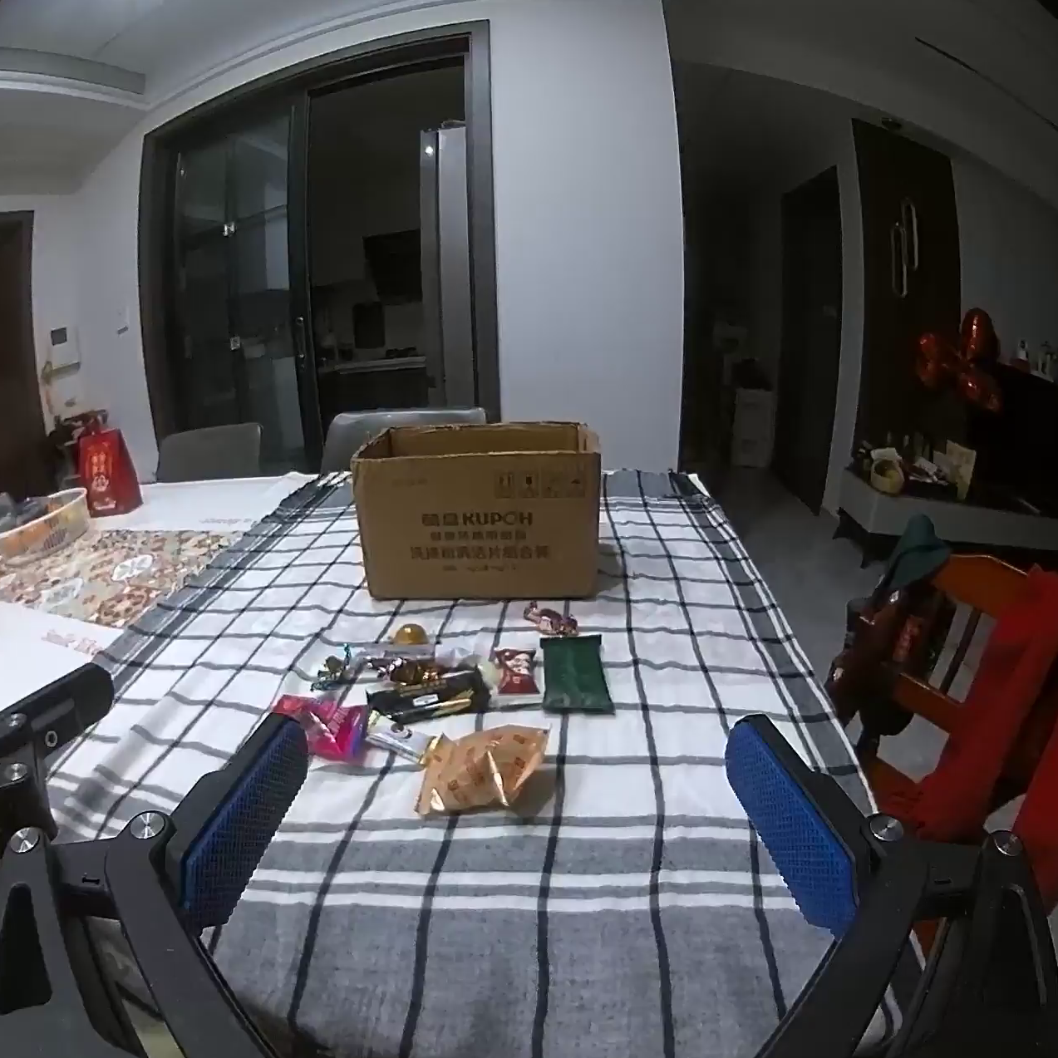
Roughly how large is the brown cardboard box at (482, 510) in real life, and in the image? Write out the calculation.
True span ≈ 22.6 cm
Edge pixels: (357, 510), (598, 510)
Span in pixels = 598 - 357 = 241 px
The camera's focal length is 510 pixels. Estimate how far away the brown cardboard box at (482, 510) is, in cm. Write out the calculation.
Distance from the camera = focal length * true span / span in pixels = 510 * 22.6 / 241 = 47.8 cm
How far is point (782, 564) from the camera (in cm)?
209.7
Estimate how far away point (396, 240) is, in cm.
323.6
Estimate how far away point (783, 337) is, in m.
2.996
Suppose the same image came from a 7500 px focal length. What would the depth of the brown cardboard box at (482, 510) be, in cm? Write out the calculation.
Distance from the camera = focal length * true span / span in pixels = 7500 * 22.6 / 241 = 703.3 cm
